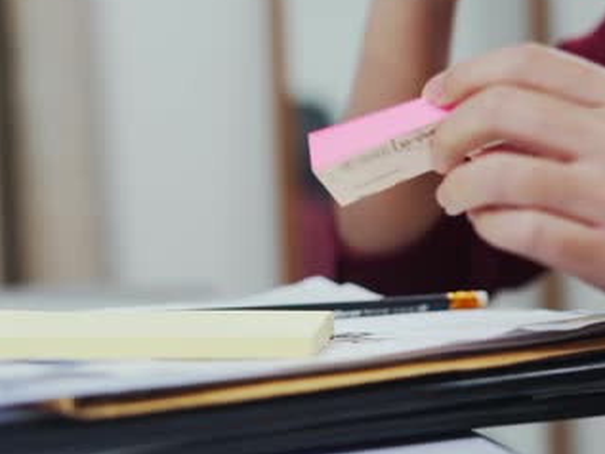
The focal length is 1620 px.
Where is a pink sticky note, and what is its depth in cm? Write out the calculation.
Pixel: (375, 149)
Endpoints: (315, 174), (447, 113)
Apparent size = √((447 − 315)² + (174 − 113)²) = 145 px
Actual size ≈ 4.6 cm
Depth = focal length × actual size ÷ apparent size = 1620 × 4.6 ÷ 145 = 51.4 cm
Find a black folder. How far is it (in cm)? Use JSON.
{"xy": [252, 422], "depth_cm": 44.1}
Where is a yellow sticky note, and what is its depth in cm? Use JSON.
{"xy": [142, 334], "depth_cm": 47.4}
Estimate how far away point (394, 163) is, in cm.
52.2
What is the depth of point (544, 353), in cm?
48.3
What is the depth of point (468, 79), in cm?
51.2
